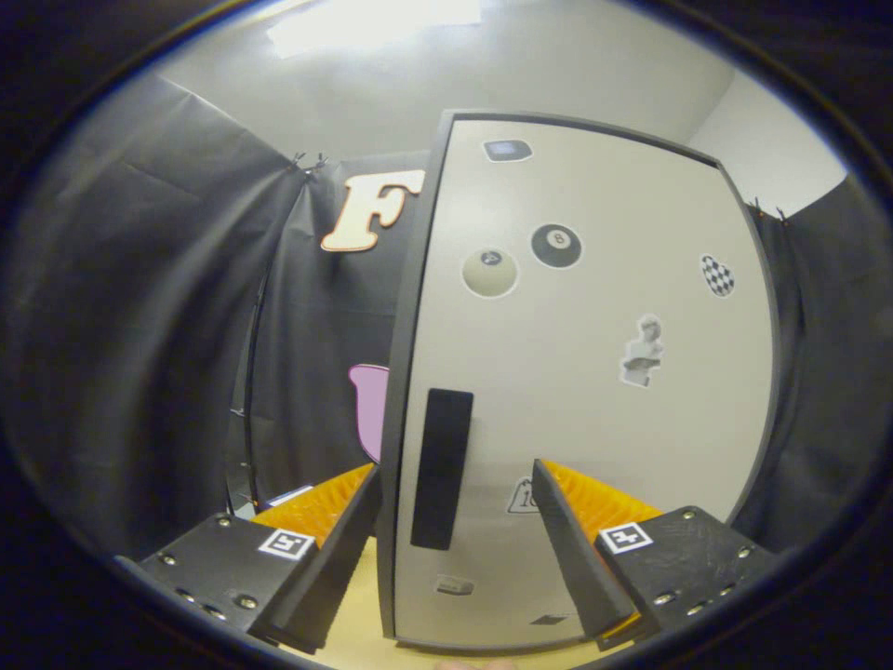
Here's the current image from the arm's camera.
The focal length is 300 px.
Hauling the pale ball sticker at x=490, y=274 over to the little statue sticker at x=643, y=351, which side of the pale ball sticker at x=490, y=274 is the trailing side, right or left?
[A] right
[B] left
B
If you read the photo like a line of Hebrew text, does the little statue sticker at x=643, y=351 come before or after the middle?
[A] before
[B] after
A
